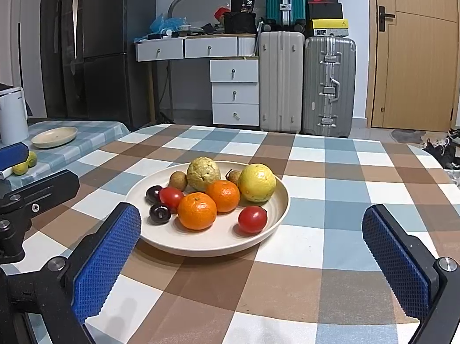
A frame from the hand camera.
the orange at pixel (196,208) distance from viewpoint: 31 centimetres
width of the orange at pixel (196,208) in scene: 5 centimetres
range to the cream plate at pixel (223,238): 31 centimetres
